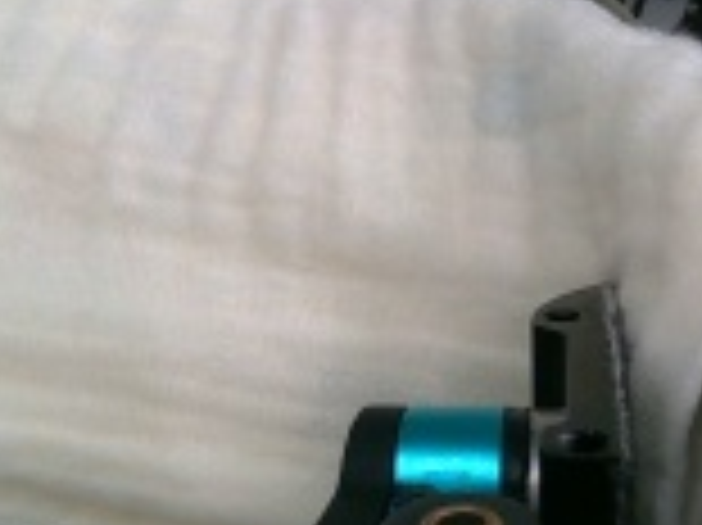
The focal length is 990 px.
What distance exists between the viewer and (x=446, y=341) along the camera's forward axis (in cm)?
14.1

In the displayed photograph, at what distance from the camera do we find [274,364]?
14.4 cm

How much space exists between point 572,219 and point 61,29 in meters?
0.09

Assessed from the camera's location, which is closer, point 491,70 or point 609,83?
point 609,83

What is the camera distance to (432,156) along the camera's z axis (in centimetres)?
15.1

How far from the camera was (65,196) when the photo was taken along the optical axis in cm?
15.9

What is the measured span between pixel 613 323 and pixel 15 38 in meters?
0.12

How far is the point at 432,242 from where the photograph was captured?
0.473 feet

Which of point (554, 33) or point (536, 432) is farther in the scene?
point (554, 33)

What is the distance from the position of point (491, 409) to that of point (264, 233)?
71 millimetres

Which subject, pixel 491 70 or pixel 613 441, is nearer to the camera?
pixel 613 441

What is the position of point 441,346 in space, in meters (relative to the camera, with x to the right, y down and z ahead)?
(0.013, 0.012, 0.141)

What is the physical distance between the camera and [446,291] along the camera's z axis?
0.466 feet

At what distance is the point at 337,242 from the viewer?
148mm

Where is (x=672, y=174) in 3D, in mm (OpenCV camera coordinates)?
(38, -11, 113)

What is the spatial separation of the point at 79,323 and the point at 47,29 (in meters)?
0.06

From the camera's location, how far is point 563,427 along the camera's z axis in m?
0.08

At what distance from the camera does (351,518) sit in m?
0.08

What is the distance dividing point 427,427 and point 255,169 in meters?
0.08

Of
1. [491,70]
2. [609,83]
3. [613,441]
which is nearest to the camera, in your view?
[613,441]

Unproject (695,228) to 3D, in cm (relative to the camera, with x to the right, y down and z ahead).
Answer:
(3.8, -0.4, 10.5)

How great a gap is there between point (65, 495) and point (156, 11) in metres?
0.08

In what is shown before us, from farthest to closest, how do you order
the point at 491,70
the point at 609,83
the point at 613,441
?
1. the point at 491,70
2. the point at 609,83
3. the point at 613,441
